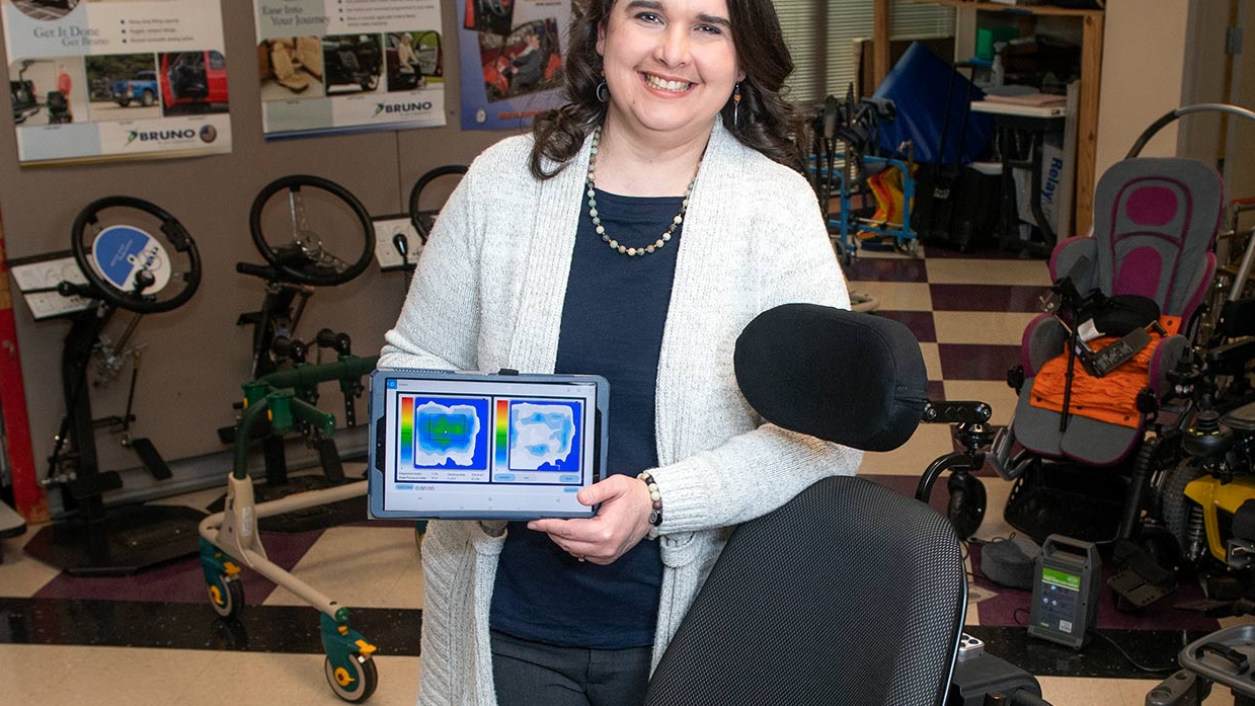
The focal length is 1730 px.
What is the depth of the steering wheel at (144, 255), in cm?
427.3
